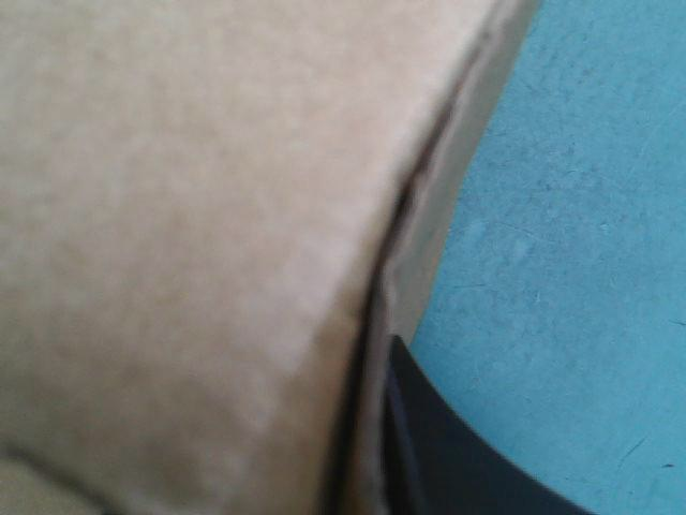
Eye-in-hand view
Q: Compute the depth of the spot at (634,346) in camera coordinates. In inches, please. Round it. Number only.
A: 9
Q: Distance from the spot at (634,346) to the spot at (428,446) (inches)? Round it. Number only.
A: 7
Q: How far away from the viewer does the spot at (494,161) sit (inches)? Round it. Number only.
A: 10
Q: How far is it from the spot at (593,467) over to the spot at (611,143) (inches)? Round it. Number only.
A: 5
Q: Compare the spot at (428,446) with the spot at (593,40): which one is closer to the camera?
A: spot at (428,446)
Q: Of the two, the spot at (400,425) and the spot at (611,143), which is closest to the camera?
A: spot at (400,425)
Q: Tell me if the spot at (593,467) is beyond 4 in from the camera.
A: Yes.
